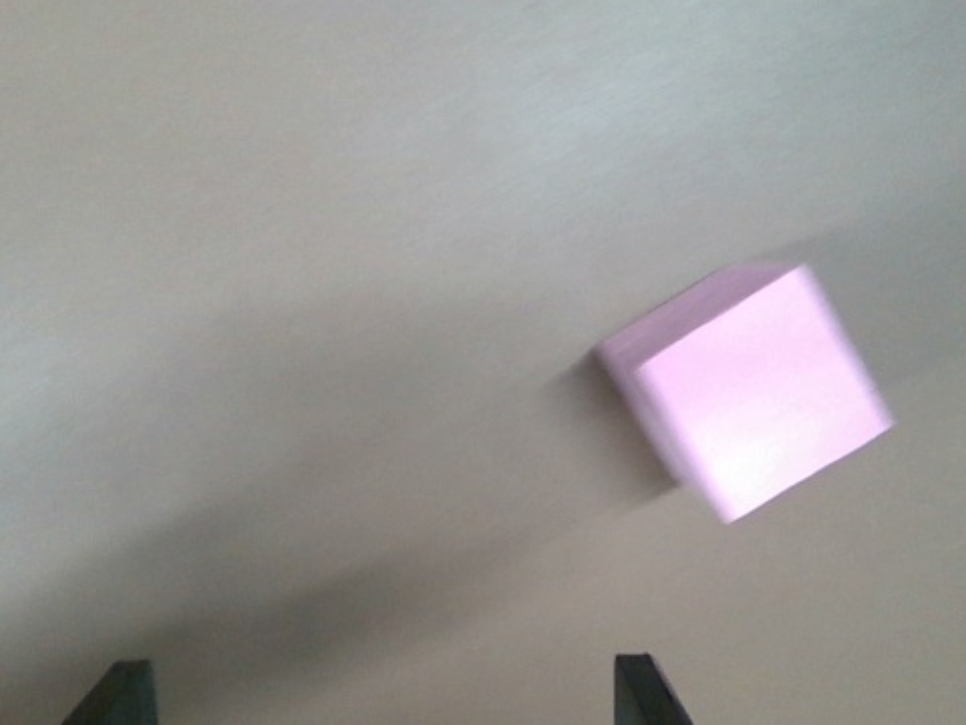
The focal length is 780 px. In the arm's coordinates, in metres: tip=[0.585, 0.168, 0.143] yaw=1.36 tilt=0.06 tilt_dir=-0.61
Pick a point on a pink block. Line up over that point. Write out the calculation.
Pink block: at (745, 381)
Where the gripper would land: (417, 470)
Gap right in the picture ~ 0.106 m
Gap up in the picture ~ 0.044 m
Picture right, in the arm's axes = (cos(yaw), sin(yaw)) = (cos(1.36), sin(1.36)) = (0.209, 0.978)
Picture up, in the arm's axes = (-sin(yaw), cos(yaw)) = (-0.978, 0.209)
Move = gap right * picture right + gap up * picture up = 0.106 * (0.209, 0.978) + 0.044 * (-0.978, 0.209) = (-0.021, 0.113) m
New position = tip + move = (0.585, 0.168) + (-0.021, 0.113) = (0.564, 0.281) m
Length of the move = sqrt((-0.021)**2 + 0.113**2) = 0.115 m
Lined up already (within 0.02 m)? 0.115 >= 0.02, so no
